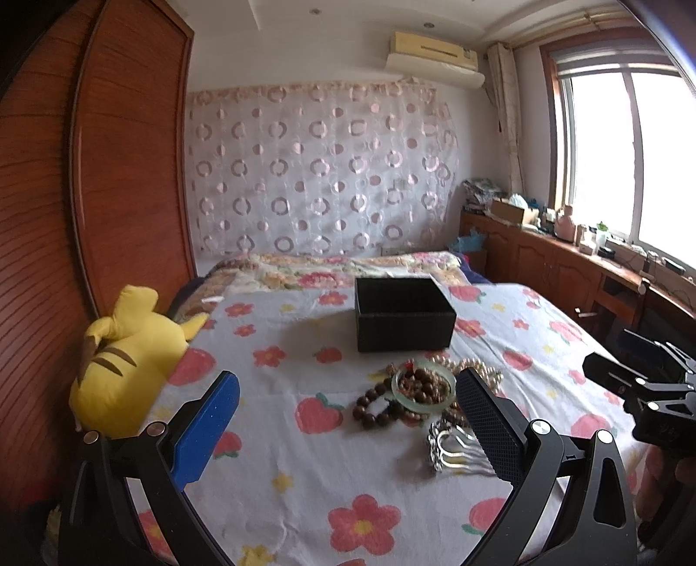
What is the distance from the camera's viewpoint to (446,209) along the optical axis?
219.4cm

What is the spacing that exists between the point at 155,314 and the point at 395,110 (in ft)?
7.164

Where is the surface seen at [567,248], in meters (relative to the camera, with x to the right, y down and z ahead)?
(1.258, -0.274, 1.137)

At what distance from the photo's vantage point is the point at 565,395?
0.239 m

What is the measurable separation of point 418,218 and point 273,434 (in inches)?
88.09

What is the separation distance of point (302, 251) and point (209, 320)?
1.861 metres

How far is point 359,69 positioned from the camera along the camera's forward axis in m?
1.611

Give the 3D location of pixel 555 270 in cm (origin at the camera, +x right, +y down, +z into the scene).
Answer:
(123.2, -15.1, 123.2)

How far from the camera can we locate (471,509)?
5.77 inches

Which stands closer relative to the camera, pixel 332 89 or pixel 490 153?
pixel 332 89

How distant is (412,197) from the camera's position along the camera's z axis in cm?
211.8

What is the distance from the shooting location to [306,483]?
0.181 meters

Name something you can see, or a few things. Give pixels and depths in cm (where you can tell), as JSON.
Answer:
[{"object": "green jade bangle", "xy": [423, 386]}, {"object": "yellow plush toy", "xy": [126, 357], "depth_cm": 43.1}, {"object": "dark bead bracelet", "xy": [374, 407]}, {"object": "silver hair comb", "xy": [453, 449], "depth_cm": 20.7}, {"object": "open black box", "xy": [403, 313]}, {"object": "wooden wardrobe", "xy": [122, 174]}]

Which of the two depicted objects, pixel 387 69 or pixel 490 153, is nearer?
pixel 387 69

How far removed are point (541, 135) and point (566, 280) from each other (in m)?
1.266

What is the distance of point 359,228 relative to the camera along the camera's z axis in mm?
2204

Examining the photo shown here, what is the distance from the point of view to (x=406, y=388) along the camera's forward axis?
10.65 inches
